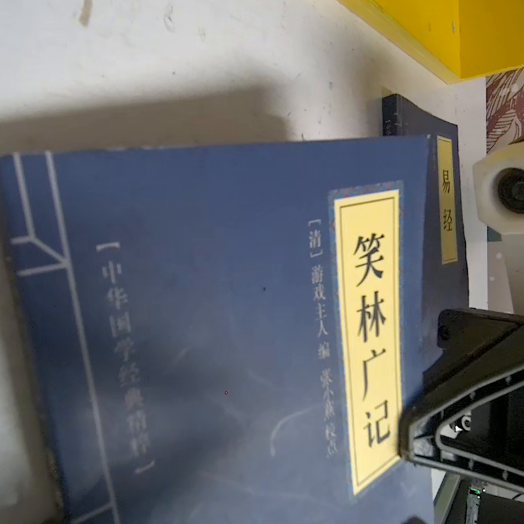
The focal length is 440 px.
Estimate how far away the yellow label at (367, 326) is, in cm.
14.2
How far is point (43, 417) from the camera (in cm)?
9.0
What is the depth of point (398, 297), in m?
0.16
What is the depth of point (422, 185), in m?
0.16
